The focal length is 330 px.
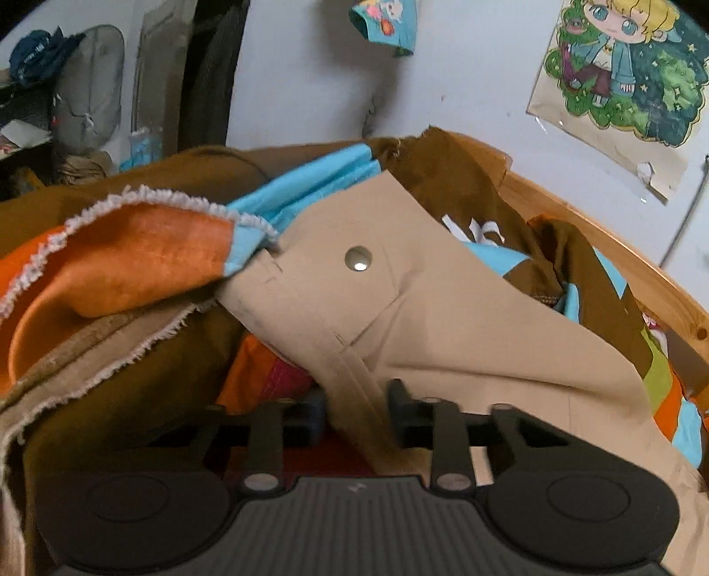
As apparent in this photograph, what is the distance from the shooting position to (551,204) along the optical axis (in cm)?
39.3

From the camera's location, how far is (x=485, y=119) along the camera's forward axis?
0.46 m

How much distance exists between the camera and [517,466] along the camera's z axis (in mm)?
61

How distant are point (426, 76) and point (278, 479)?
642 millimetres

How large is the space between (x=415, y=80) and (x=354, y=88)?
14.3 cm

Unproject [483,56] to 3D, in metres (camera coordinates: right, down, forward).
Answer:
(0.210, -0.424, 0.410)

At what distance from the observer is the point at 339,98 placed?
60.9 cm

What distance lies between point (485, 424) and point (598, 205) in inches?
19.27

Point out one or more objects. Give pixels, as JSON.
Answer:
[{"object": "beige jacket", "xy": [443, 319]}, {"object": "poster", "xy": [621, 75]}]

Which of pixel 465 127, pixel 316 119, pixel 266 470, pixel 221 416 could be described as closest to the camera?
pixel 266 470

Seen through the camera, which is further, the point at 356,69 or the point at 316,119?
the point at 316,119

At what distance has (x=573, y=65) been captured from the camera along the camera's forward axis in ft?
1.06

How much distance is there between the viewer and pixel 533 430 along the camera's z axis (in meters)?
0.08

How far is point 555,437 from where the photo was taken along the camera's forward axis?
2.93 inches

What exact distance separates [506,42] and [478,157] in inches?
9.68

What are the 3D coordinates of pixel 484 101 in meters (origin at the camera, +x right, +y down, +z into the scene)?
(0.210, -0.346, 0.447)

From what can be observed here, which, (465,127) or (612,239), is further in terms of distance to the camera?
(465,127)

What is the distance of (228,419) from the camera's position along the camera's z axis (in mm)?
88
